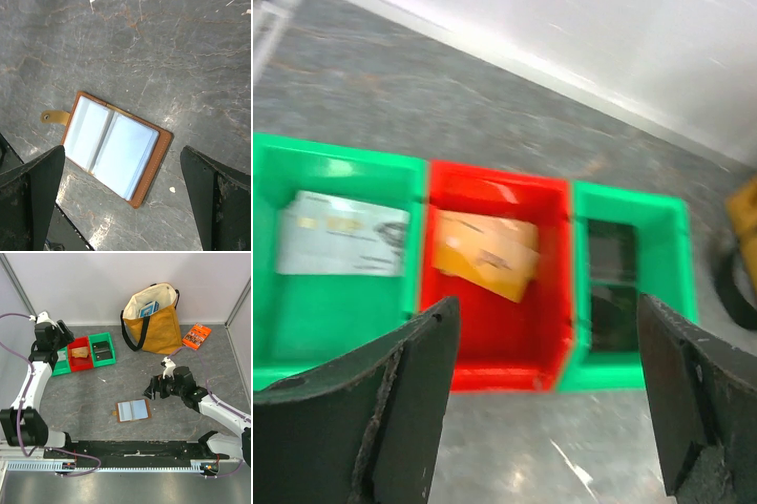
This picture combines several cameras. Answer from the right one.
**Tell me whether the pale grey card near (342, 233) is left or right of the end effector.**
With respect to the fingers, the pale grey card near (342, 233) is located on the left.

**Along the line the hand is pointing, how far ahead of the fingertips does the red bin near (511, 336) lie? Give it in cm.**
In the gripper's forward direction, the gap from the tips to the red bin near (511, 336) measures 11.0 centimeters.

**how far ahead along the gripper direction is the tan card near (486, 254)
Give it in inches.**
Along the tool axis, the tan card near (486, 254) sits beyond the tool tip by 6.6 inches.

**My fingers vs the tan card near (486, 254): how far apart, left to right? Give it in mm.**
Laterally, the tan card near (486, 254) lies away from the gripper tips by 59 millimeters left.

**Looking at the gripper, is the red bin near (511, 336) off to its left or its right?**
In the photo, the red bin near (511, 336) is found to the left of the gripper.

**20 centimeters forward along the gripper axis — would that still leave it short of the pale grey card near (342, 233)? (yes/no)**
no

